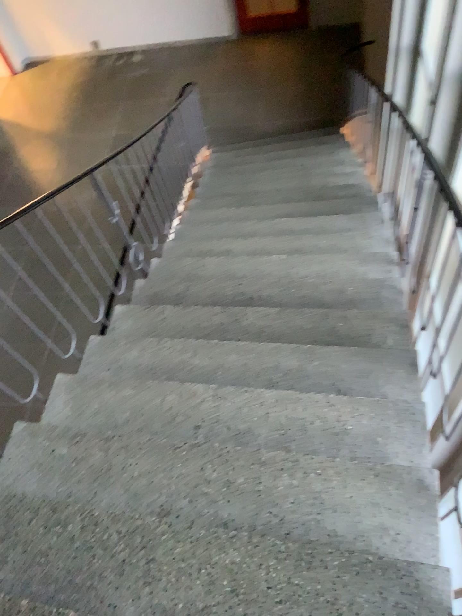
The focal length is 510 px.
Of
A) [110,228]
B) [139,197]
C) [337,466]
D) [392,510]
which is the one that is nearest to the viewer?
[392,510]

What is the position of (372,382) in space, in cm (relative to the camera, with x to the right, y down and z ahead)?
(62, 35, 223)

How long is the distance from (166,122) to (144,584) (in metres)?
3.37

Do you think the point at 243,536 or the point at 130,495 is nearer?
the point at 243,536

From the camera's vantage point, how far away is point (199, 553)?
154cm

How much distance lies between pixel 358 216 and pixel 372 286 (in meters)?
1.09

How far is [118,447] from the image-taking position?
1.96 metres

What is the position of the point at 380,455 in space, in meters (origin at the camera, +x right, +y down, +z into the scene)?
(0.55, 0.56, 1.86)

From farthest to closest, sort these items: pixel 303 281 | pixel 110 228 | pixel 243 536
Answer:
pixel 303 281
pixel 110 228
pixel 243 536

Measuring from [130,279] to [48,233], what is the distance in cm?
93

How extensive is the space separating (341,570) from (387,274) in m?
1.92

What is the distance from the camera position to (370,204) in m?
4.06

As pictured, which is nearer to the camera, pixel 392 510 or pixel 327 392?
pixel 392 510

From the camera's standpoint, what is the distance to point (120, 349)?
2.55 meters

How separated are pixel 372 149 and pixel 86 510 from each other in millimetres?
4200

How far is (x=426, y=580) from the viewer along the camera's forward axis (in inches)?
55.4

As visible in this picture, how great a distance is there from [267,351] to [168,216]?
5.81 ft

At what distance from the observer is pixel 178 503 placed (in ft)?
5.75

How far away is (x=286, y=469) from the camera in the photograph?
1794 mm

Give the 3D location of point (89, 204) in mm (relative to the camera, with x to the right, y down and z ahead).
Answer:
(-716, -494, 2596)

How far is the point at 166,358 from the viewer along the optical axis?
2.45 m

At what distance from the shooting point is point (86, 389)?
7.52 ft

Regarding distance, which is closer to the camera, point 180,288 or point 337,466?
point 337,466
